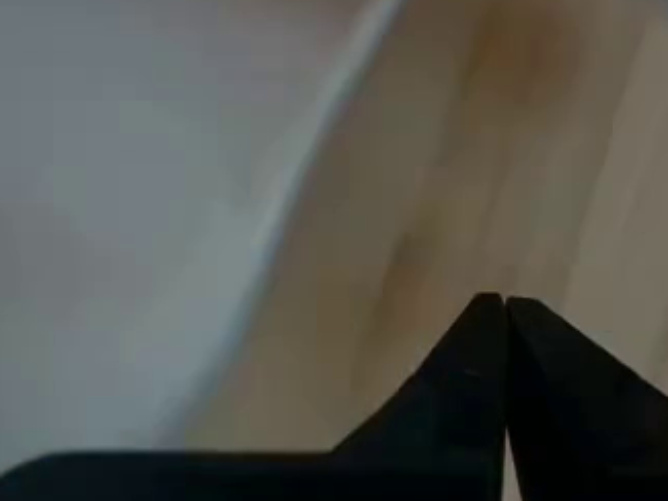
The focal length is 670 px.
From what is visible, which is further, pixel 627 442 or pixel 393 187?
pixel 393 187

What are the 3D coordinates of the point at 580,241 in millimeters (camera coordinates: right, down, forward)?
(52, -2, 135)

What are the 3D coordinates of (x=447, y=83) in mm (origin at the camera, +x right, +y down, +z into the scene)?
(23, -33, 129)

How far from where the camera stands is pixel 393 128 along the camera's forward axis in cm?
13.0

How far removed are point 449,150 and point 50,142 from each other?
0.237ft

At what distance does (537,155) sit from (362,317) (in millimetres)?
49

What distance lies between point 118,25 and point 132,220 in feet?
0.115

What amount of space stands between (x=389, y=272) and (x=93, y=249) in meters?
0.054

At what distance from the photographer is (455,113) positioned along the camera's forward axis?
5.12 inches

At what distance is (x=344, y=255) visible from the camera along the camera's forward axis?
0.435 ft

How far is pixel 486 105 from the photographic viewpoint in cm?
13.0

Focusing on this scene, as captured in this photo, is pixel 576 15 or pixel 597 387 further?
pixel 576 15

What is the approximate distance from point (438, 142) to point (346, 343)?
0.145 feet

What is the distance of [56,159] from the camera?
0.416 feet

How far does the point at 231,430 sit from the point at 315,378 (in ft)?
0.061

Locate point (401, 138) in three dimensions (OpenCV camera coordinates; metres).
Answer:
(0.014, -0.022, 0.130)

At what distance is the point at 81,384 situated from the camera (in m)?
0.133

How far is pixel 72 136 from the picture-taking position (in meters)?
0.127

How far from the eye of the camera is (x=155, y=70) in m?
0.126

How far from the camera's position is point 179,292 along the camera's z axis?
5.18 inches

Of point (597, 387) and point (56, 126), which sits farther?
point (56, 126)
